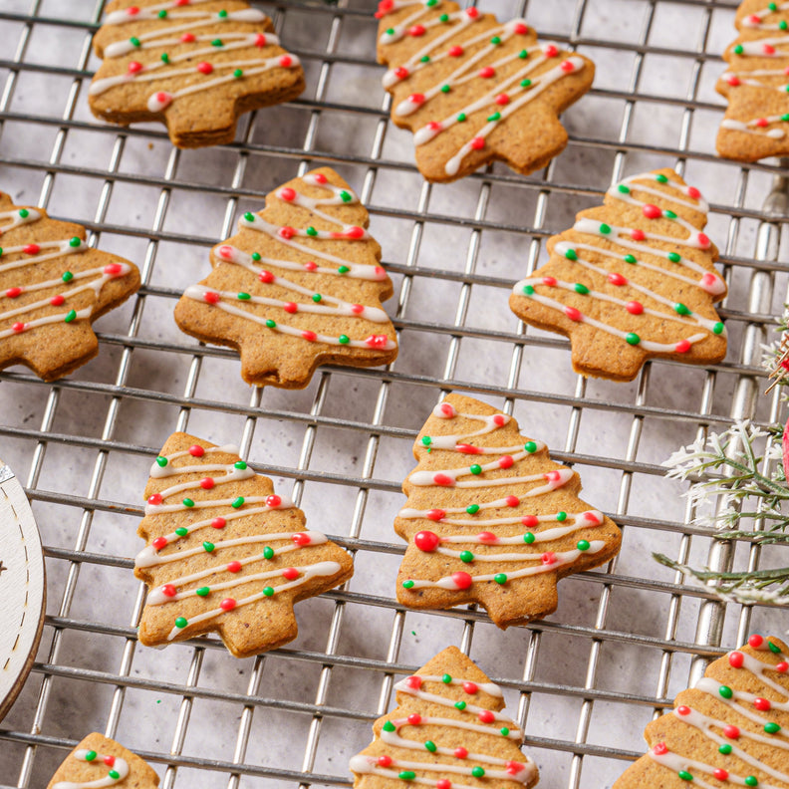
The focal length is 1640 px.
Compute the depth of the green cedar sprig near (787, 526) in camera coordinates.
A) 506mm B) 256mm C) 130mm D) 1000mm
A
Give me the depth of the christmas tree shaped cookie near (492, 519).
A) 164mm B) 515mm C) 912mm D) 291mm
B
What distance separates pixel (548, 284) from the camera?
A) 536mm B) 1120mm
A
